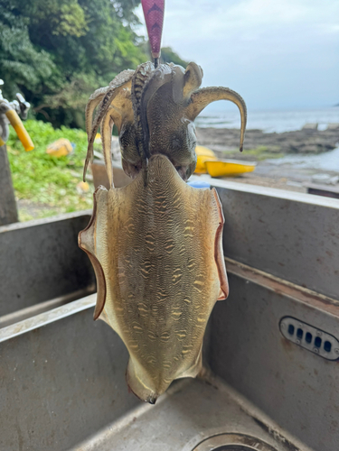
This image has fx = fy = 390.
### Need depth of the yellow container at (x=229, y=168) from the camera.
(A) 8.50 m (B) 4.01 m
B

